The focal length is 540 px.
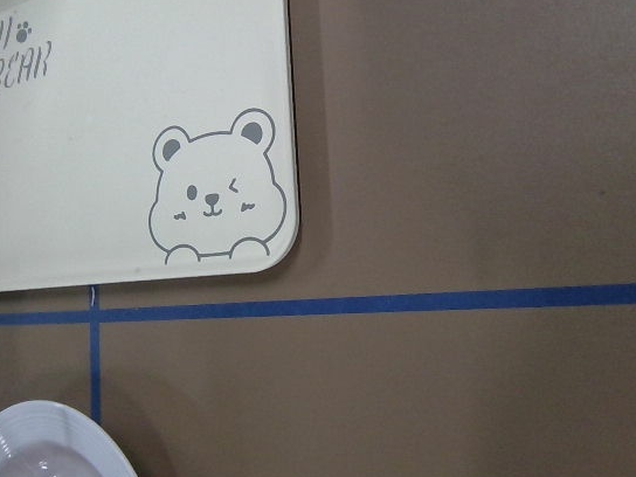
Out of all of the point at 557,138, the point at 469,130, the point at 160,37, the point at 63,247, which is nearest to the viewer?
the point at 557,138

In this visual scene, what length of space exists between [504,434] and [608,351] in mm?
69

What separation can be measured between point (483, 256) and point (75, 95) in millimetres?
351

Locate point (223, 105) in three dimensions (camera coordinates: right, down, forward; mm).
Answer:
(-66, -93, 378)

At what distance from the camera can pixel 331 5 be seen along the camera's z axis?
346 mm

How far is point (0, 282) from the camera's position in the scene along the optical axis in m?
0.473

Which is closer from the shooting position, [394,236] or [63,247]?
[394,236]

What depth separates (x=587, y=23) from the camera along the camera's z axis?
0.912 ft

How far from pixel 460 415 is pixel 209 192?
217 millimetres

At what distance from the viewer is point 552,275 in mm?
280

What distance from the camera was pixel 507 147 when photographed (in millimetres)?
293

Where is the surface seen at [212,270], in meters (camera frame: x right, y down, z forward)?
(-0.071, 0.022, 0.365)

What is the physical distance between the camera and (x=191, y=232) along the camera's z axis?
1.263 feet

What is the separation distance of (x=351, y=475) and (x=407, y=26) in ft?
0.890

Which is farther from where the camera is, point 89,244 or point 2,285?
point 2,285

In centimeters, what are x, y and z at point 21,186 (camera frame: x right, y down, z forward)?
(-25.4, -4.5, 46.9)

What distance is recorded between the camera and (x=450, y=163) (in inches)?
12.08

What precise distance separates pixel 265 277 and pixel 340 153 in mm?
95

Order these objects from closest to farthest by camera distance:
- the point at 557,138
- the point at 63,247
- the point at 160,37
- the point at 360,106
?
1. the point at 557,138
2. the point at 360,106
3. the point at 160,37
4. the point at 63,247

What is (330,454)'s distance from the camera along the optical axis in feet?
1.085

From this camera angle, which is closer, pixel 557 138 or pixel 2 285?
pixel 557 138

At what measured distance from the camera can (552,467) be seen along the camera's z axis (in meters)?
0.276

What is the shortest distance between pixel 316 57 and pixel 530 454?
264 millimetres
